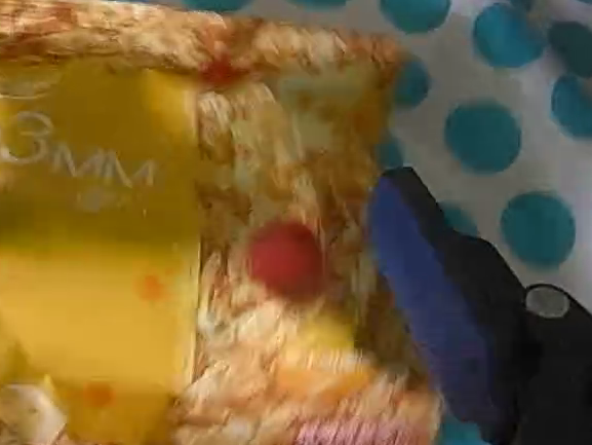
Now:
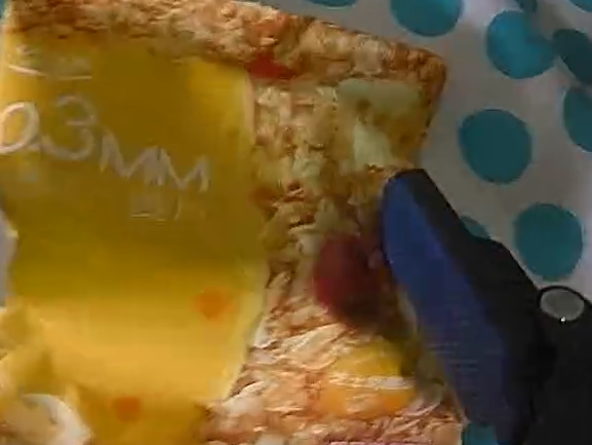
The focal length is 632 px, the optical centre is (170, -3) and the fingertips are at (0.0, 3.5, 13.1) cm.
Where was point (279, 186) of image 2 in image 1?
[220, 179]
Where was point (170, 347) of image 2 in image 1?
[125, 332]
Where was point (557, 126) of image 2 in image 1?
[546, 117]
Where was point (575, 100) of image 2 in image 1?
[565, 90]
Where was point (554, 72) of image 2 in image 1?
[542, 62]
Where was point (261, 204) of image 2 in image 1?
[202, 196]
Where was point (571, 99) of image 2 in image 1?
[561, 89]
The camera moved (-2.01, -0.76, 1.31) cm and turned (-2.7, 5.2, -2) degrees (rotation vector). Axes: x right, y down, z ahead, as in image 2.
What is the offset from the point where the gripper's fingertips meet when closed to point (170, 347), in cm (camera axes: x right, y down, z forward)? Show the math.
Same point in image 1: (125, 332)
Lens distortion: significant, but it mostly cancels in the depth
With the camera's turn undone = (125, 332) rotated by (2.7, -5.2, 2) degrees = (57, 296)
Parallax in x = 57 - 170 = -113 px
Pixels from centre = 57 - 170 = -113 px
Depth = (focal length * move right - pixels from centre * move ahead) / parallax = (632 * (-2.01) - (-113) * 1.31) / (-113) = (-1270.32 - (-148.03)) / (-113) = -1122.29 / (-113) = 9.9 cm
Right of the camera ≈ 0.0 cm
Down from the camera ≈ 6.1 cm
From the fingertips = (right, down, depth) - fingertips = (0.0, 6.1, 9.9) - (0.0, 3.5, 13.1) = (0.0, 2.6, -3.2) cm
Between the fingers? maybe
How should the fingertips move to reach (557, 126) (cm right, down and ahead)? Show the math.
Same point in image 1: (546, 117)
Lens distortion: too large to triangulate
Estimated depth ≈ 16.5 cm
Right of the camera ≈ 11.9 cm
Down from the camera ≈ 4.0 cm
From the fingertips = (right, down, depth) - fingertips = (11.9, 4.0, 16.5) - (0.0, 3.5, 13.1) = (11.9, 0.5, 3.4) cm
Between the fingers? no
